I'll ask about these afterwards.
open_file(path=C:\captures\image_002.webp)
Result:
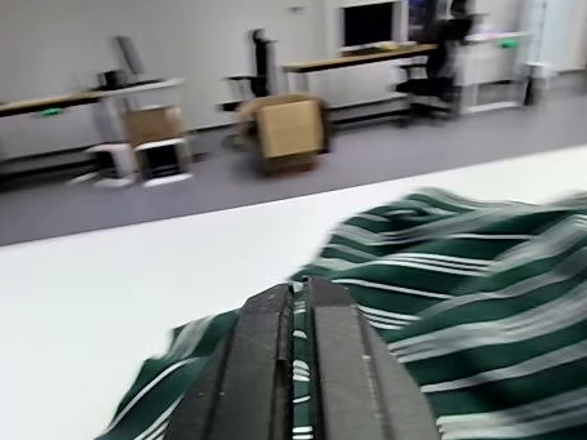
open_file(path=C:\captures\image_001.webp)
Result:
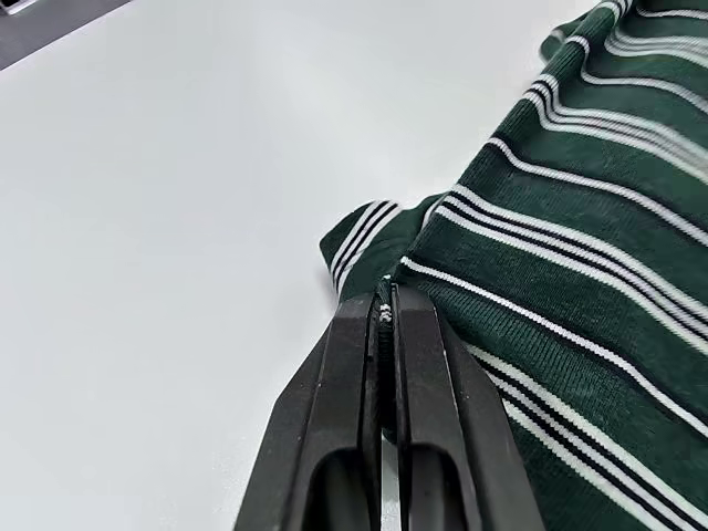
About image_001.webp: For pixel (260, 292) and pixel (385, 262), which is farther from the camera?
pixel (260, 292)

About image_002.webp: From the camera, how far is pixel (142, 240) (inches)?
16 in

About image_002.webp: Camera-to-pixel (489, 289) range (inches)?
9 in

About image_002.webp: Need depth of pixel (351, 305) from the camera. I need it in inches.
3 in

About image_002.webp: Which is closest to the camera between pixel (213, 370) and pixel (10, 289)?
pixel (213, 370)

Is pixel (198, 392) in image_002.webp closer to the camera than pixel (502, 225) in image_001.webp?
yes

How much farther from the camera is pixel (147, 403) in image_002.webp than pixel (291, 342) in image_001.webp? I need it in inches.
3 in

